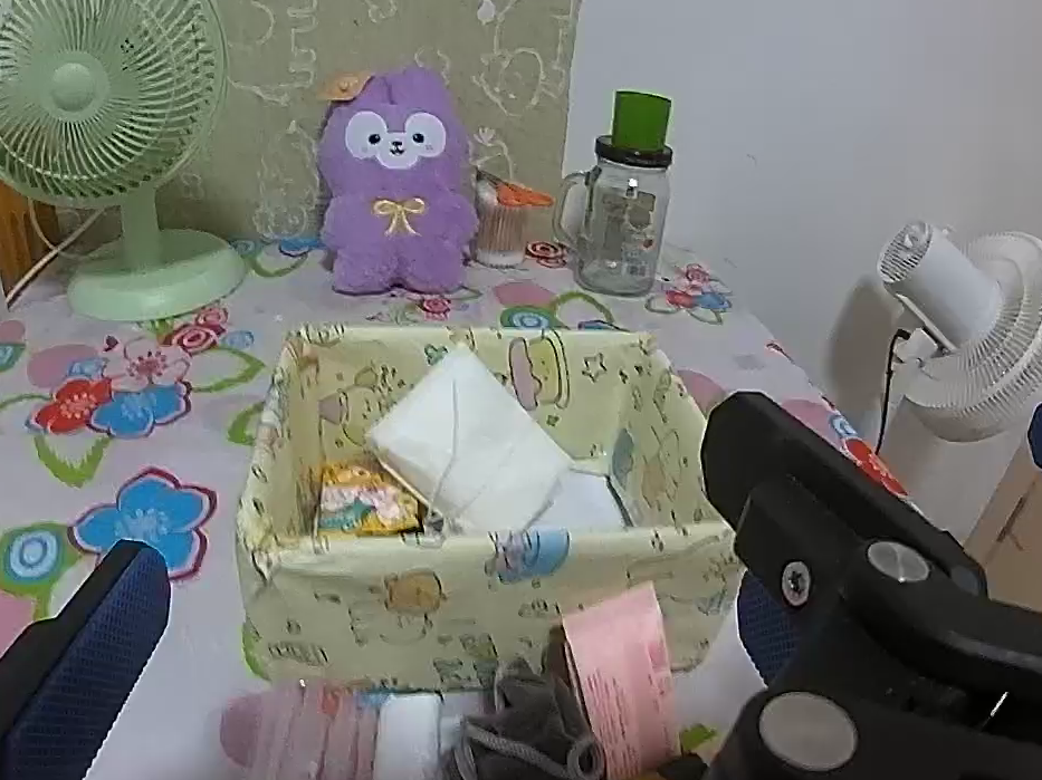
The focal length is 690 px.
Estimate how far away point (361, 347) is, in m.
0.349
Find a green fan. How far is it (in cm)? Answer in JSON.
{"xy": [92, 47], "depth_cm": 39.1}
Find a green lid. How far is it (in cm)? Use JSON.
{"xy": [638, 127], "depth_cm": 56.6}
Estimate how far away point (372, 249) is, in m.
0.584
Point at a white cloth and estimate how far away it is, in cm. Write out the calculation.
Position in the image: (457, 435)
Endpoints: (411, 390), (536, 516)
Apparent size = sqrt((536 - 411)**2 + (516 - 390)**2) = 177 px
True size ~ 8.8 cm
Depth = focal length * true size / apparent size = 690 * 8.8 / 177 = 34.3 cm
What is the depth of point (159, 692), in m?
0.257
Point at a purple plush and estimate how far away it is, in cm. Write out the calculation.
Position in the image: (401, 223)
Endpoints: (326, 182), (465, 178)
Apparent size = sqrt((465 - 326)**2 + (182 - 178)**2) = 139 px
True size ~ 12.6 cm
Depth = focal length * true size / apparent size = 690 * 12.6 / 139 = 62.5 cm
